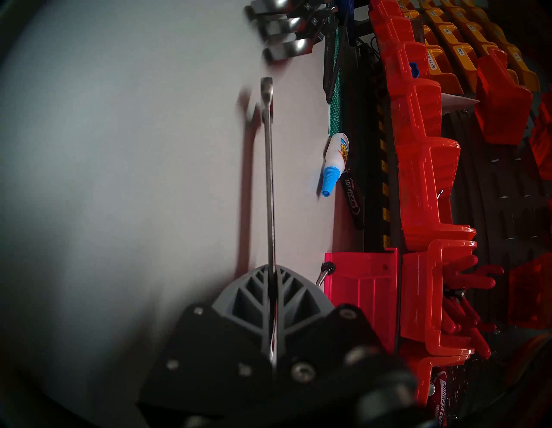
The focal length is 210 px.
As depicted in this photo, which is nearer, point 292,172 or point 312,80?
point 292,172

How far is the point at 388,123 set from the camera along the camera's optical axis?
567 millimetres

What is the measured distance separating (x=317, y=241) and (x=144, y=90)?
7.75 inches

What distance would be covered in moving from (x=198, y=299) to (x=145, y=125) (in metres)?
0.079

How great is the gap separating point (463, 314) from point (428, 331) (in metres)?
0.055

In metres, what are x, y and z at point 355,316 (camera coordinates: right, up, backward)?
(0.029, -0.037, -0.070)

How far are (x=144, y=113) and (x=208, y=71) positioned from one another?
50 mm

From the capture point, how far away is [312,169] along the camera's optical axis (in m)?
0.222

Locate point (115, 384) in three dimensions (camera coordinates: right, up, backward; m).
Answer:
(-0.057, -0.063, -0.059)

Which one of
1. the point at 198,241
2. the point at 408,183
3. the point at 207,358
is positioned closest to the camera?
the point at 207,358

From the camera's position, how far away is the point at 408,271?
200 mm

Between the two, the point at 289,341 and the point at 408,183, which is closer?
the point at 289,341

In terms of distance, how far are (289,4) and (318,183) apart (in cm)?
16.5

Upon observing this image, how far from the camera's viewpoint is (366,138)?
50.4 cm

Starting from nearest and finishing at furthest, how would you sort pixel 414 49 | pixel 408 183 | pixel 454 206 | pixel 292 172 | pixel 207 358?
pixel 207 358
pixel 292 172
pixel 408 183
pixel 414 49
pixel 454 206

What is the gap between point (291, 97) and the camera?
0.190m

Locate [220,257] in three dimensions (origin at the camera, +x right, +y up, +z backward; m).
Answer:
(-0.027, -0.024, -0.109)

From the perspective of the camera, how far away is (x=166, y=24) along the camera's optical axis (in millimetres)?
83

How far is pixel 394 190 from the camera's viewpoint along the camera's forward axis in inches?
19.56

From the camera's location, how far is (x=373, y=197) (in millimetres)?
466

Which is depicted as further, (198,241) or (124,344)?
(198,241)

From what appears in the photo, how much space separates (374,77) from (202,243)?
74.0 cm

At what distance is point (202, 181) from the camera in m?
0.102
